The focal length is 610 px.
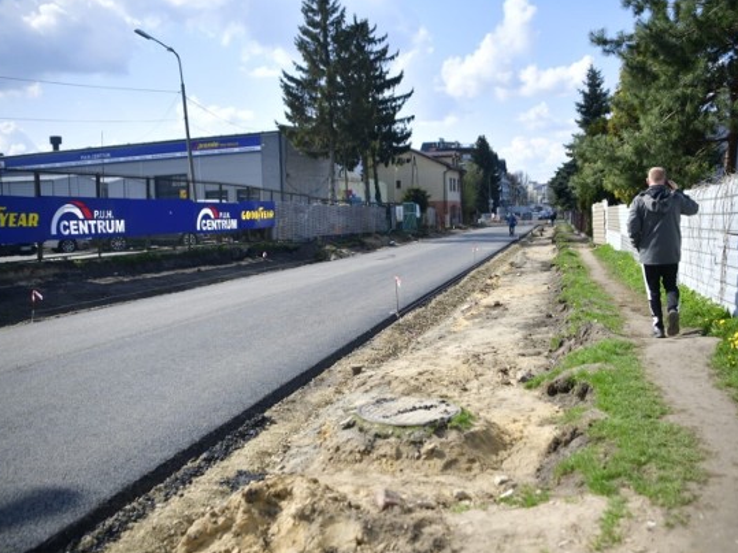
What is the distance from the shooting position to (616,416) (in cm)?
456

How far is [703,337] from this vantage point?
673cm

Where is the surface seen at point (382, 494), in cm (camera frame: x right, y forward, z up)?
(8, 373, -133)

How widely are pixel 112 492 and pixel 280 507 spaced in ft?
4.51

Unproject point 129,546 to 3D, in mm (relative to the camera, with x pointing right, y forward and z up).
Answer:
(-1442, 3682, -1628)

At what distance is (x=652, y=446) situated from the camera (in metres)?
3.90

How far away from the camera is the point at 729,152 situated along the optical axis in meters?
13.6

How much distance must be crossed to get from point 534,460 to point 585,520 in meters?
1.40

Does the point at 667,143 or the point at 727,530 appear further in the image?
the point at 667,143

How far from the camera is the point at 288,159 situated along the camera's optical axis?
152 ft

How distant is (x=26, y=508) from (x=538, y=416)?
13.5 ft

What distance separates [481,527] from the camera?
11.0 ft

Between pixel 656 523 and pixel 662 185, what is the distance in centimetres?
498

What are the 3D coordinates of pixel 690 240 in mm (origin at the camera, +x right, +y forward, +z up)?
(5305, 10040, 598)

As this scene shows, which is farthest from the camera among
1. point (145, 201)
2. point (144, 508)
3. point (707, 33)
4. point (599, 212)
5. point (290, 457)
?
point (599, 212)

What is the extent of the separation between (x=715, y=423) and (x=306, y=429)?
3417 mm

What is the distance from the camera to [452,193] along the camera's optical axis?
74918 mm

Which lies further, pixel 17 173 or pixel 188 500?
pixel 17 173

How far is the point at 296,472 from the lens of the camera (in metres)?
4.75

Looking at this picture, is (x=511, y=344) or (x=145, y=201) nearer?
(x=511, y=344)

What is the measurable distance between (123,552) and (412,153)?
225 ft

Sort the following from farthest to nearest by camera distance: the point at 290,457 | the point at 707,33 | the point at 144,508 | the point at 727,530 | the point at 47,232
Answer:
1. the point at 47,232
2. the point at 707,33
3. the point at 290,457
4. the point at 144,508
5. the point at 727,530

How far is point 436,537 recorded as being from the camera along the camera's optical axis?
326cm
